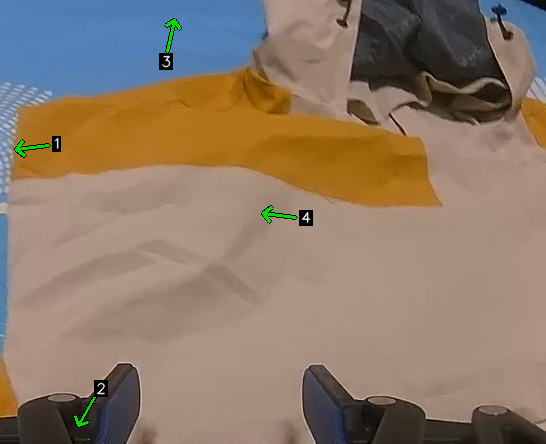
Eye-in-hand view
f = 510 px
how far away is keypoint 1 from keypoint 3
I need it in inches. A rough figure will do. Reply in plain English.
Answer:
approx 11 inches
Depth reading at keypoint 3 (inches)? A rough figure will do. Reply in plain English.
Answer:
Around 20 inches.
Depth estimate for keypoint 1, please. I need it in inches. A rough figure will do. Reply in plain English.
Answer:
Depth: 12 inches.
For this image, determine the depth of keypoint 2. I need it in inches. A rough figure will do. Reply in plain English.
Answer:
Estimated at 4 inches.
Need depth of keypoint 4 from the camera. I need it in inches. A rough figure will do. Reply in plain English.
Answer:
It's 11 inches away.
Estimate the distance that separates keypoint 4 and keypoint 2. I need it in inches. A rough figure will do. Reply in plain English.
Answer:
I get 8 inches.
